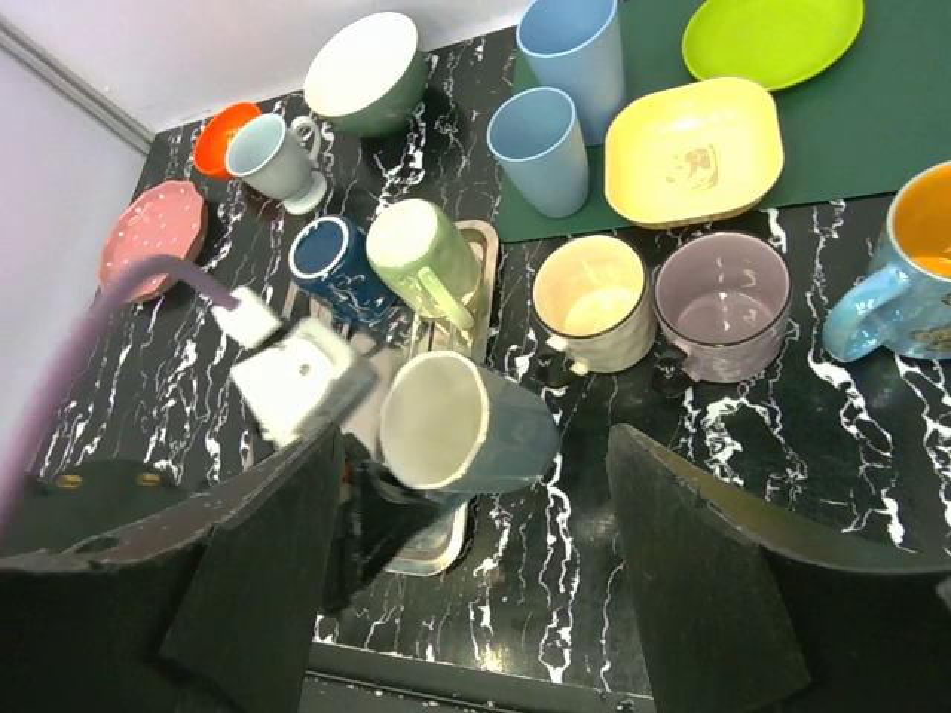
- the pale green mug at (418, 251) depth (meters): 0.507
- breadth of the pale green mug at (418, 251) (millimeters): 80
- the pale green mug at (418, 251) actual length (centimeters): 11.8
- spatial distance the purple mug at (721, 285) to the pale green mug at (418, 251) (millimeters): 251
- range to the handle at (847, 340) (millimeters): 366
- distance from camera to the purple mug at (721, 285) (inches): 17.8
